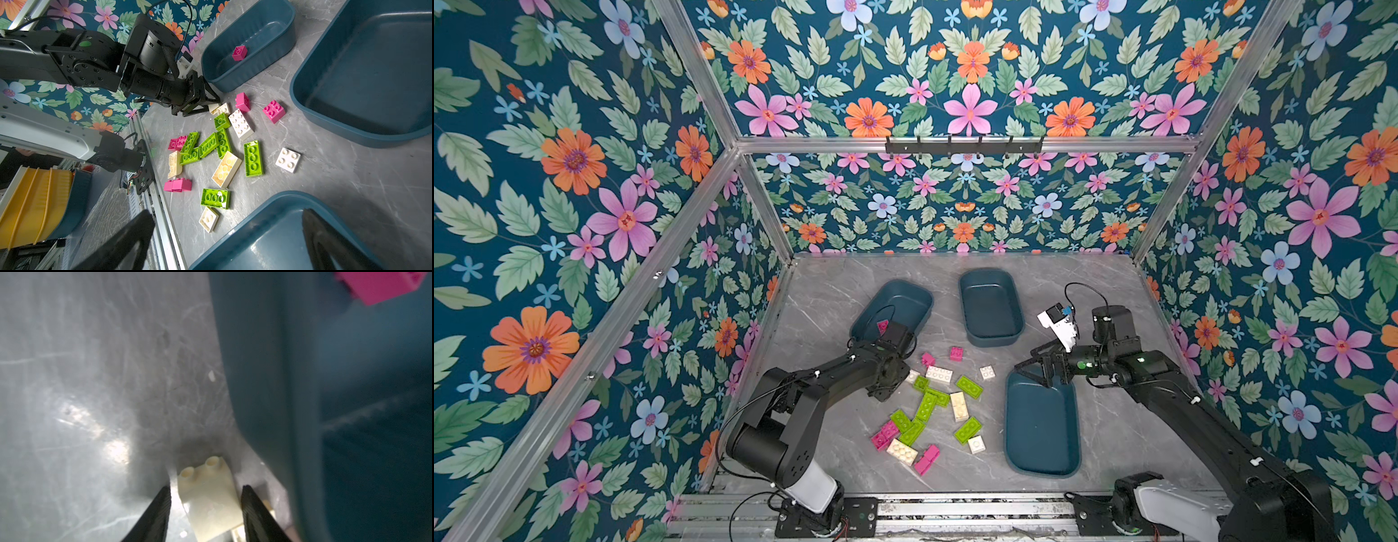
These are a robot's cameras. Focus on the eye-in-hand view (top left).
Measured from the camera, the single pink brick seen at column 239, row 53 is 412 millimeters away.
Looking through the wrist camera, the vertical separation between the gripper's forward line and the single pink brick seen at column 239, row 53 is 79 millimeters up.
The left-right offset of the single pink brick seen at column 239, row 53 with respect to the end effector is 45 millimeters right.
